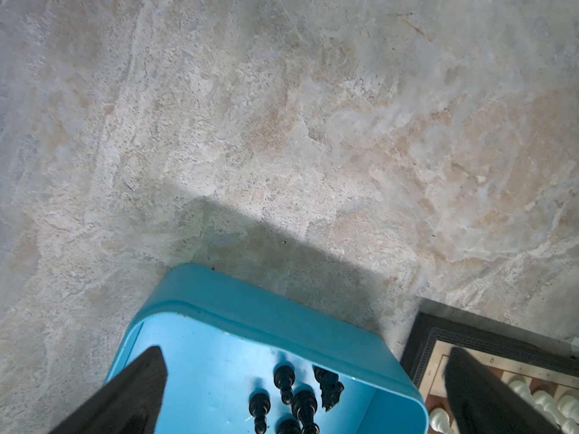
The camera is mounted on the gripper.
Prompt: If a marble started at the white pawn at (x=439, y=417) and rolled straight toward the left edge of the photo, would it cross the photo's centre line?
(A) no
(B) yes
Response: B

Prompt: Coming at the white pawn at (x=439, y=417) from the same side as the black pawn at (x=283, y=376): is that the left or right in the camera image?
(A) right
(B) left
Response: B

